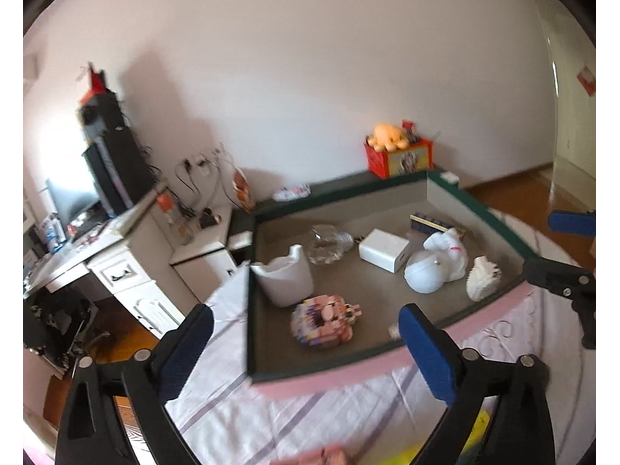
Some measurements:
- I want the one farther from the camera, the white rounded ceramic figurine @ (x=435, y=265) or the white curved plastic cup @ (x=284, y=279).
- The white curved plastic cup
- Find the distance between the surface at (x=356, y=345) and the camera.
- About 187 millimeters
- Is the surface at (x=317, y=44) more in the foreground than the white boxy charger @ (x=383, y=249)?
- Nope
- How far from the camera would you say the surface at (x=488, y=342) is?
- About 148 millimeters
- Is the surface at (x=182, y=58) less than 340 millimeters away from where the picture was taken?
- Nope
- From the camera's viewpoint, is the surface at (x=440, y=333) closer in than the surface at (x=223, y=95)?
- Yep
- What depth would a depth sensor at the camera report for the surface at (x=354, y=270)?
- About 264 millimeters
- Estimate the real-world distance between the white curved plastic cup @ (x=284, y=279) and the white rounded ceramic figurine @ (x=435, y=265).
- About 144 millimeters
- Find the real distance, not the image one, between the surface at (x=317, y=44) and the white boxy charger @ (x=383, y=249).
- About 1147 millimeters
